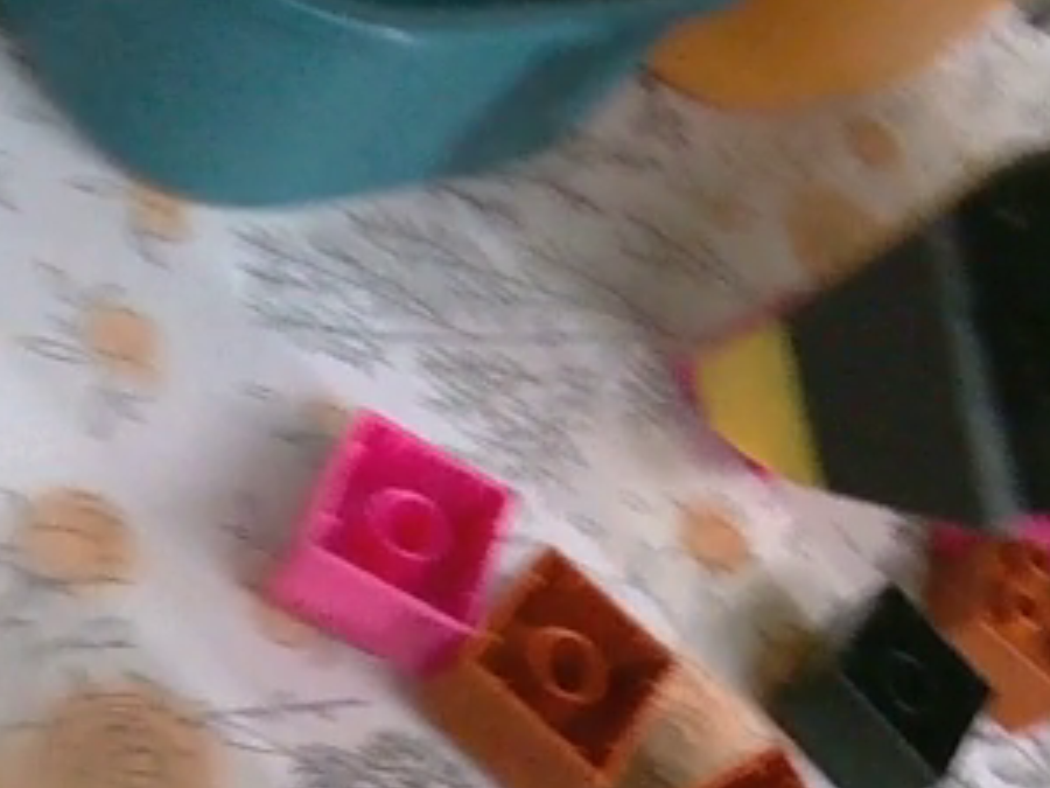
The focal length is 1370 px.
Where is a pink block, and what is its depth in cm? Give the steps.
Pixel: (393, 548)
Edge pixels: (350, 642), (446, 456)
Size in pixels = sqrt((446 - 350)**2 + (642 - 456)**2) = 209 px
Physical size ~ 3.6 cm
Distance = focal length * physical size / size in pixels = 1370 * 3.6 / 209 = 23.6 cm
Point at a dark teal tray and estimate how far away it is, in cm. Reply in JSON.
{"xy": [316, 33], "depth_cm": 21.8}
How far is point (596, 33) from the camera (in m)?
0.252
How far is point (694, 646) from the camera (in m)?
0.275
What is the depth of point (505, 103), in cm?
26.9
